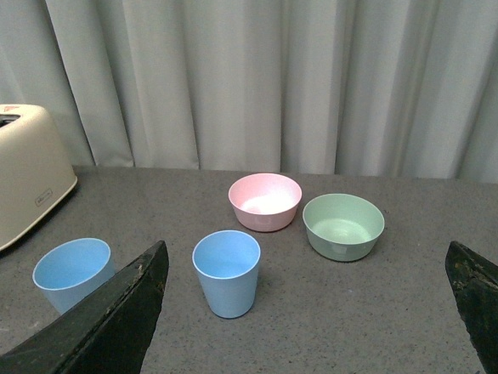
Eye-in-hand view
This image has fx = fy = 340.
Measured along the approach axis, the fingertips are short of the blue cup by 0.207 meters.
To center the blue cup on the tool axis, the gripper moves 0.243 meters to the left and 0.225 meters down.
